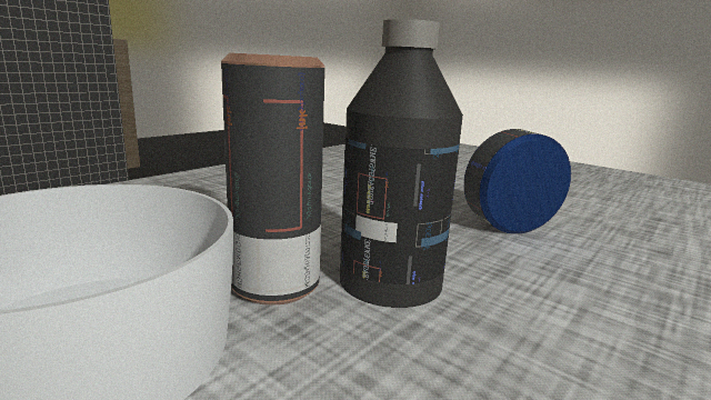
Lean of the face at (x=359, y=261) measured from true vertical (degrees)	0
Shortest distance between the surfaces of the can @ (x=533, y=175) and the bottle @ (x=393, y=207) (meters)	0.08
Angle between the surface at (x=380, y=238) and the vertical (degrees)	0
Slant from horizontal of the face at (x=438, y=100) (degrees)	57
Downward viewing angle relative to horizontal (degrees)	18
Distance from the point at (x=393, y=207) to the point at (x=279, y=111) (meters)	0.08
